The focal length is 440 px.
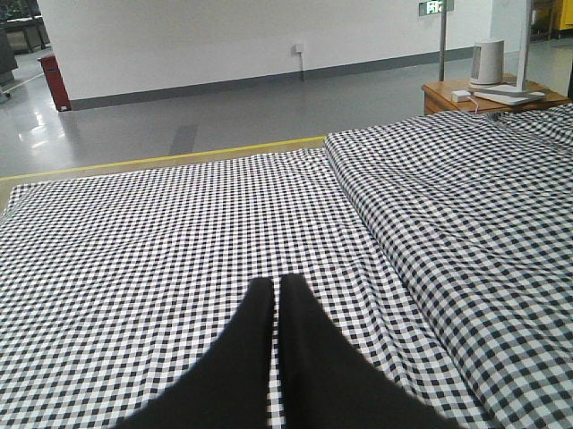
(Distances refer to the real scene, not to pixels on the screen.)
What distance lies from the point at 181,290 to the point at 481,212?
0.598 metres

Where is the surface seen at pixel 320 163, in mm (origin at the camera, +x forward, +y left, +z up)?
(1368, -140, 101)

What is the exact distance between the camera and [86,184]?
145.9 cm

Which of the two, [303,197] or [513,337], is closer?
[513,337]

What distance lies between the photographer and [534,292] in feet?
2.069

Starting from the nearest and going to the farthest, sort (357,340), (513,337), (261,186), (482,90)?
(513,337)
(357,340)
(261,186)
(482,90)

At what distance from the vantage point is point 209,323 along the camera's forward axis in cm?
77.6

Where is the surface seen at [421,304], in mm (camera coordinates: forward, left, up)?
(720, -235, -176)

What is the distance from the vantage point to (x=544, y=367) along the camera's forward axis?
0.522 meters

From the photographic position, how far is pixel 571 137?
3.871ft

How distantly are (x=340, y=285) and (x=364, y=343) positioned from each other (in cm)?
15.0

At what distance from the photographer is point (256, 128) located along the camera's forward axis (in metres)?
3.543

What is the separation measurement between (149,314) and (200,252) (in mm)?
202

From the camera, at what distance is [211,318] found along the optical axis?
0.785 m

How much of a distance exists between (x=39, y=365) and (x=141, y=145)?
2915 millimetres

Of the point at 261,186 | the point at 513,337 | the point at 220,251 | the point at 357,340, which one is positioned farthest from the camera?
the point at 261,186

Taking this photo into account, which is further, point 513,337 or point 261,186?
point 261,186

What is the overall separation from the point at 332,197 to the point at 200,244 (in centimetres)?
35.9

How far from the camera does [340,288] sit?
2.677 feet

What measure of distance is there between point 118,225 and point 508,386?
947 mm

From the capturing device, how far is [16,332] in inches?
32.74

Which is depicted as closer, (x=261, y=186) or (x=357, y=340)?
(x=357, y=340)

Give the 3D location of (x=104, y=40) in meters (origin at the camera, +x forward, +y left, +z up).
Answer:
(4.576, 1.756, 1.595)
